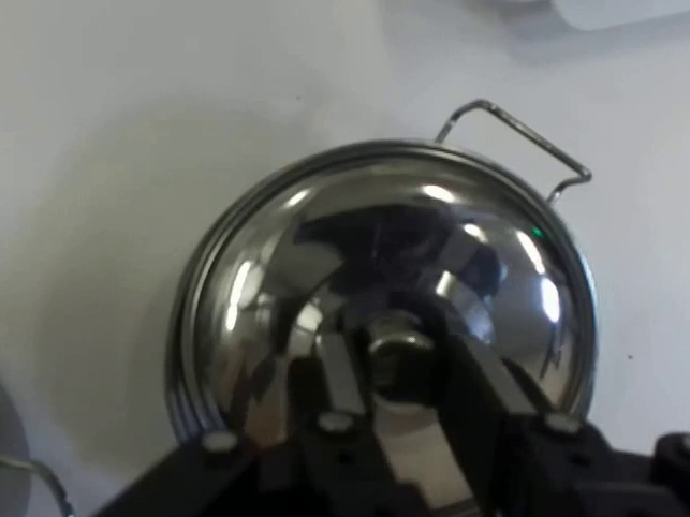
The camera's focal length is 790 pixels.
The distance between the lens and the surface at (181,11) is 21.0 cm.
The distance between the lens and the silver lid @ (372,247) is 18.8 cm.
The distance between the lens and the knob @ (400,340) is 17.5 cm.
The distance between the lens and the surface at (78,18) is 20.6 cm.
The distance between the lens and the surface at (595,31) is 22.6 cm.
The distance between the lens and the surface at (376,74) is 21.9 cm.
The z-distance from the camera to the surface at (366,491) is 10.3 cm.
